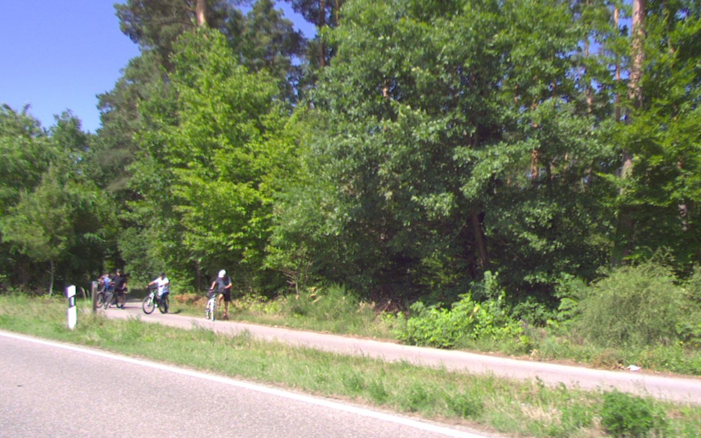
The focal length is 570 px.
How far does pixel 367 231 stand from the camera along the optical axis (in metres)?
17.0

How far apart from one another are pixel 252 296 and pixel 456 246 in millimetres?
11207

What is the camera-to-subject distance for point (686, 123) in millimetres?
11579

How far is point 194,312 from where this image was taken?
25218 millimetres

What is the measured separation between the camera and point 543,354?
1108cm

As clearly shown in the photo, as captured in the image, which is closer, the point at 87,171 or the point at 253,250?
the point at 253,250

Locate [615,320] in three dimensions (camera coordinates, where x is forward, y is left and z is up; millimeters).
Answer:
(11091, -5464, -2022)

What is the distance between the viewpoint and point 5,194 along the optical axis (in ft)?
109

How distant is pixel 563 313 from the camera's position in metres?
14.0

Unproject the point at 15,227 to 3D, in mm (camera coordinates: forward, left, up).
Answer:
(32053, 17527, -496)

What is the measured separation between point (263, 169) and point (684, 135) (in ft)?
49.0

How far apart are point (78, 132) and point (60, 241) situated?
56.6m

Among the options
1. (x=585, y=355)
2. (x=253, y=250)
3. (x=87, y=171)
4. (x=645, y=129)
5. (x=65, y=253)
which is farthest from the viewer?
(x=87, y=171)

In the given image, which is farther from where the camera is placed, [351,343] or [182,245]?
[182,245]

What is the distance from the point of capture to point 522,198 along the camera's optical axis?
1493 centimetres

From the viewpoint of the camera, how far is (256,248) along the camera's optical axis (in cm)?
2263

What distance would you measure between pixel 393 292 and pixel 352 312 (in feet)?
8.86

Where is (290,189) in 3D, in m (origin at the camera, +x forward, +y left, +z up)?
(20.93, 2.11, 1.01)

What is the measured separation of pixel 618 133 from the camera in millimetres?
12100

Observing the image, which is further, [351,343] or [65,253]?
[65,253]

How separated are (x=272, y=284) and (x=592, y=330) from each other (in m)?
14.5

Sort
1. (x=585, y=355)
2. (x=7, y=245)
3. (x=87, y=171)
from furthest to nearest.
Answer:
(x=87, y=171) → (x=7, y=245) → (x=585, y=355)

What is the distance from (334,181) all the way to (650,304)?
396 inches
